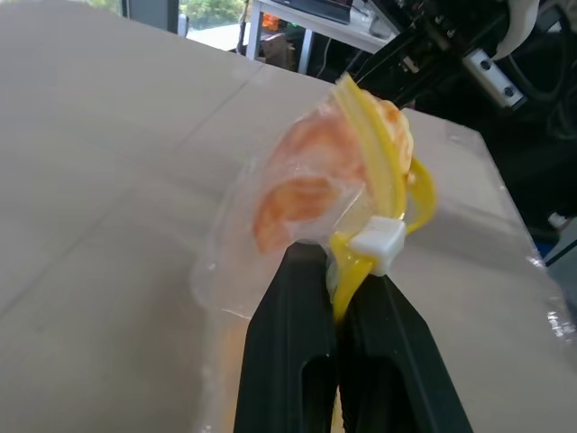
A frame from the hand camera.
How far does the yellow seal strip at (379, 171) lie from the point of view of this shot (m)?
The z-distance from the camera to the yellow seal strip at (379, 171) is 0.085 m.
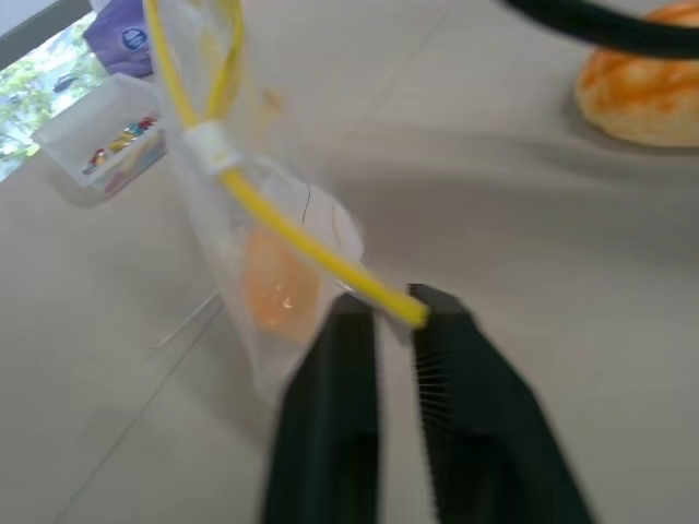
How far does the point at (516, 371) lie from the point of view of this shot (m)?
The z-distance from the camera to the point at (516, 371) is 0.070 m.
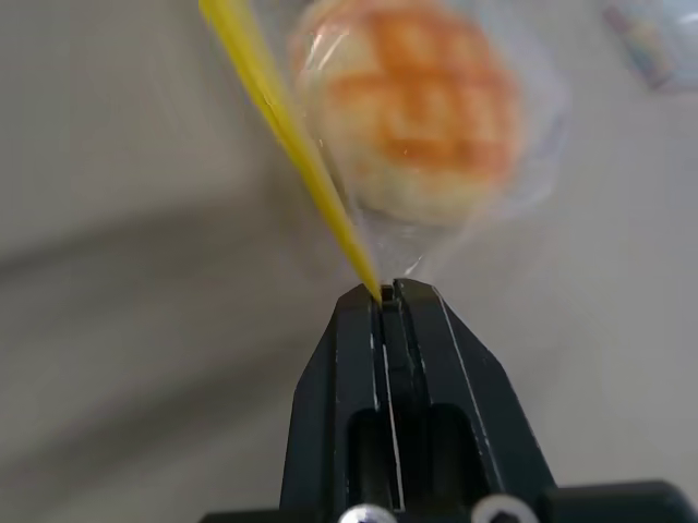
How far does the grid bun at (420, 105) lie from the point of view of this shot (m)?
The z-distance from the camera to the grid bun at (420, 105) is 0.128 m.
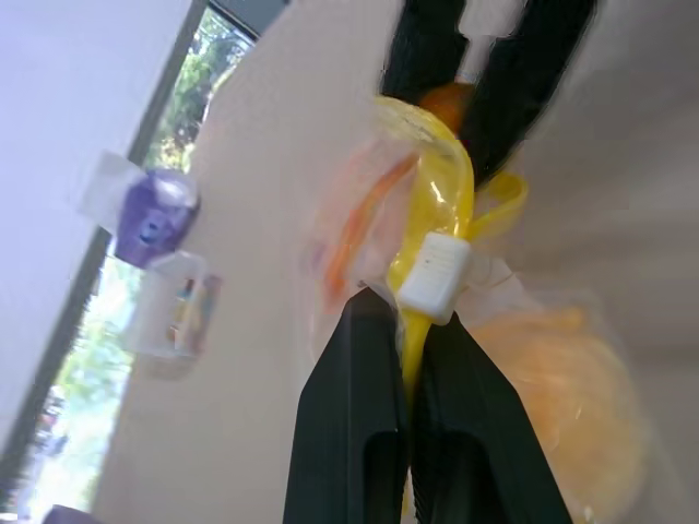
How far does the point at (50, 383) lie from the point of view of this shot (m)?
The z-distance from the camera to the point at (50, 383) is 0.632 m.
